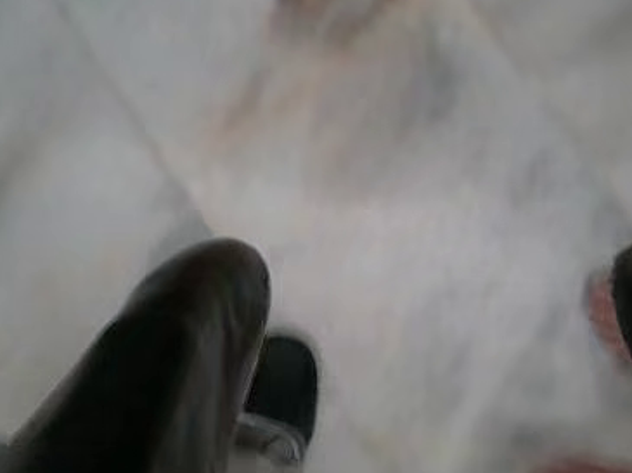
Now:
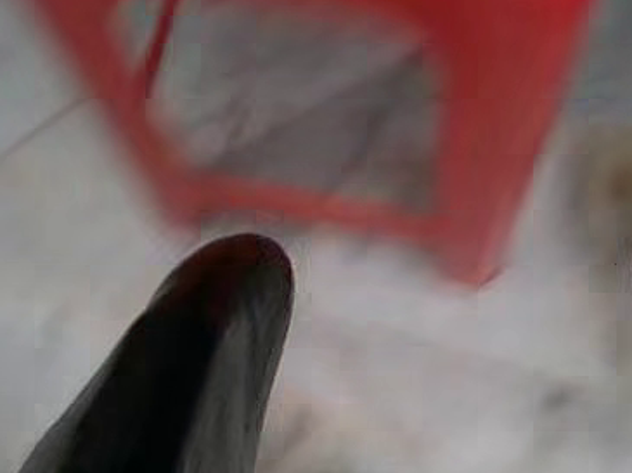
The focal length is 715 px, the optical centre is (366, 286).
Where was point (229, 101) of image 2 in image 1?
out of view
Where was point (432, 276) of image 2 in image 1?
out of view
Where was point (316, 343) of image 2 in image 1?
out of view
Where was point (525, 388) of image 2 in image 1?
out of view
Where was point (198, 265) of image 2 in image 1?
on the gripper
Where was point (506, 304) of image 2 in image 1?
out of view
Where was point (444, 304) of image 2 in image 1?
out of view
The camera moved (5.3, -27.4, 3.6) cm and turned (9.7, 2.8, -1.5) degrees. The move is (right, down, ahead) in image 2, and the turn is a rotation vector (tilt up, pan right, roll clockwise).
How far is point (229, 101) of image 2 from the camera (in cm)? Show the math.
Match in image 1: out of view, so can't triangulate
Depth by eye ~ 72.6 cm
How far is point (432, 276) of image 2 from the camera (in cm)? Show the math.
Match in image 1: out of view, so can't triangulate
Depth by eye ~ 67.4 cm
